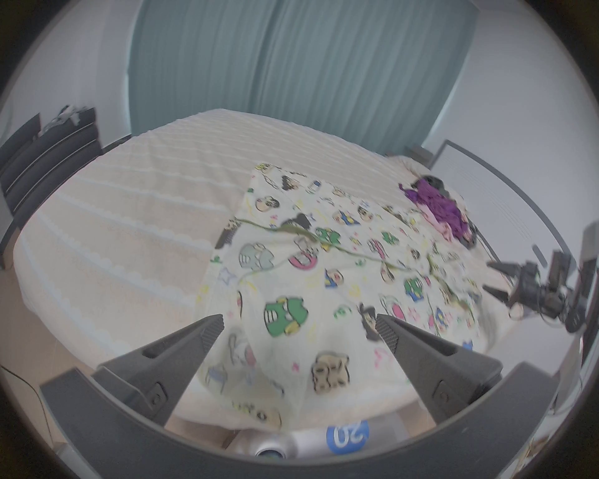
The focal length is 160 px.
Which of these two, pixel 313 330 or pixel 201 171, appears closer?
pixel 313 330

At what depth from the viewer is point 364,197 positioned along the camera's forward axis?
1.442 feet

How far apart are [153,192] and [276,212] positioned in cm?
24.2

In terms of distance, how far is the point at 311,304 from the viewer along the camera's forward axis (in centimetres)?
17.8

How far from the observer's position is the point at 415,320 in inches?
7.94

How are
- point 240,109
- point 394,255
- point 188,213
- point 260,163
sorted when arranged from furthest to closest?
point 240,109
point 260,163
point 394,255
point 188,213

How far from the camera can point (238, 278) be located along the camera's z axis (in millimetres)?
176

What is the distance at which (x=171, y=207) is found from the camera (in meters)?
0.223

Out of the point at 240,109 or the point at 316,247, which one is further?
the point at 240,109

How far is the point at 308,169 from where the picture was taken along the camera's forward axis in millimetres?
468

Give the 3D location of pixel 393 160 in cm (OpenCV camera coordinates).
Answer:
(84.7, -70.2, 122.4)

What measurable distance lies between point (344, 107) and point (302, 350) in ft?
5.556

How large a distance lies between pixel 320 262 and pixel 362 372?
14.3 cm

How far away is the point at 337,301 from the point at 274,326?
81 millimetres

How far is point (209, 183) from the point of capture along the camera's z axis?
0.950 feet

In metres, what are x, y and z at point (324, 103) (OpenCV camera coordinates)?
(0.226, -1.191, 1.153)

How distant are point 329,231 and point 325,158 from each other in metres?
0.455

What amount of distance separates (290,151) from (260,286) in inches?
20.52

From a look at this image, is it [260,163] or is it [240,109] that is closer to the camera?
[260,163]

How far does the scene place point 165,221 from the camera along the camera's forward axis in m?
0.202

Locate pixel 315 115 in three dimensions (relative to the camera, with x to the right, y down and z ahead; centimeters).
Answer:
(15.5, -111.6, 123.2)

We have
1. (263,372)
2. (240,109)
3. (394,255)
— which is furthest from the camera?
(240,109)

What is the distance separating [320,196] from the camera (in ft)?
1.200
